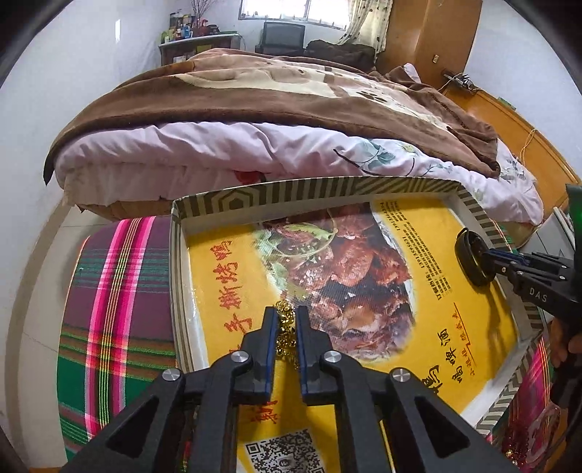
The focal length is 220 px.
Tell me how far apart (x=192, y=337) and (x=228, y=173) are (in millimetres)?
362

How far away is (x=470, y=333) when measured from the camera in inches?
5.51

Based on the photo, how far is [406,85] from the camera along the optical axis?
1150 mm

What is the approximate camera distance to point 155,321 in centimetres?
12.5

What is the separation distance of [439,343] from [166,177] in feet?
1.65

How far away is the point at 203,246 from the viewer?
0.16 meters

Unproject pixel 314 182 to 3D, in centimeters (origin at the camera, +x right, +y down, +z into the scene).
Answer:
(2.1, -5.8, 17.0)

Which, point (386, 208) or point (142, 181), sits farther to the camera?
point (142, 181)

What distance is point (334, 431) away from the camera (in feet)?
0.32

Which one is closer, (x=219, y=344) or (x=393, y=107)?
(x=219, y=344)

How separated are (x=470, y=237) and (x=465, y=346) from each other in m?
0.12

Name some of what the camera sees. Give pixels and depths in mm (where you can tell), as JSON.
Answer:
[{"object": "brown blanket", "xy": [291, 98], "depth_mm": 498}, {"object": "gold chain", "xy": [284, 320]}, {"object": "shallow striped cardboard tray", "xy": [316, 189], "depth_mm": 177}]

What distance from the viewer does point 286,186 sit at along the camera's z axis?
165 mm

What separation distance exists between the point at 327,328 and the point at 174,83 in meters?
0.68

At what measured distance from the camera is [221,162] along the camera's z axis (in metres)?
0.38

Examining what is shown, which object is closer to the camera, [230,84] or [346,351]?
[346,351]

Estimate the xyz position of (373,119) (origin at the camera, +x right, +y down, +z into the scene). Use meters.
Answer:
(0.238, -0.380, 0.515)

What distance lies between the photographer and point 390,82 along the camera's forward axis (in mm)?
1158
